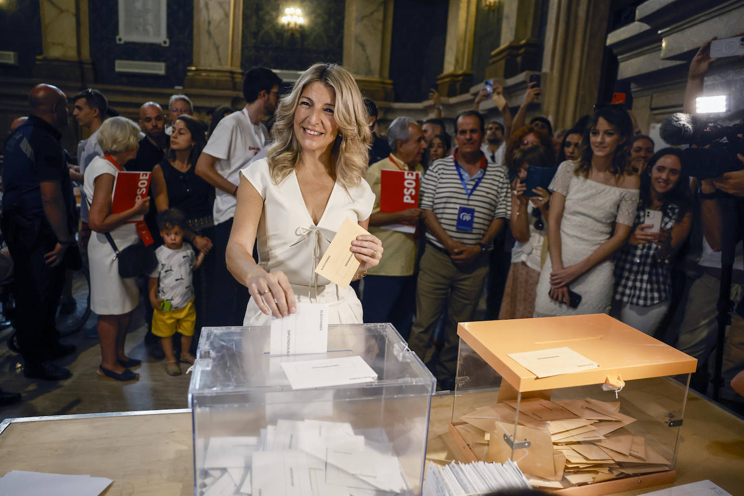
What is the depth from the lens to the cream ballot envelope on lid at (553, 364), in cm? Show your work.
Opposite edges: (508, 355), (599, 366)
Real size across the view ≈ 21.1 cm
Size in pixels = √((599 − 508)² + (366 − 355)²) = 92 px
Focal length ≈ 490 px
Distance from the camera = focal length × real size / size in pixels = 490 × 21.1 / 92 = 112.4 cm
